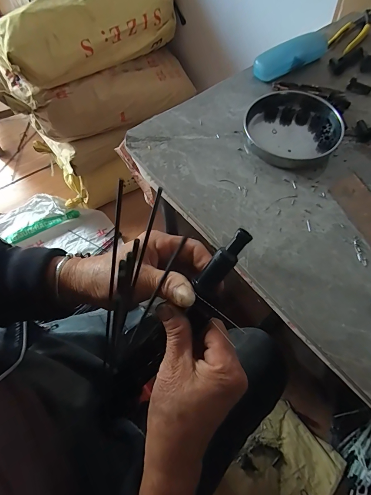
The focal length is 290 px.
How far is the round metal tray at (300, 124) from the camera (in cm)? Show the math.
Edges: (243, 129), (345, 129)
Actual size ≈ 15.4 cm
Apparent size = 345 − 243 = 102 px
Depth = focal length × actual size / apparent size = 290 × 15.4 / 102 = 43.8 cm
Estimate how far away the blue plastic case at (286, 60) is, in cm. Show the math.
Edges: (253, 73), (327, 39)
Actual size ≈ 14.6 cm
Apparent size = √((327 − 253)² + (73 − 39)²) = 81 px
Depth = focal length × actual size / apparent size = 290 × 14.6 / 81 = 52.3 cm
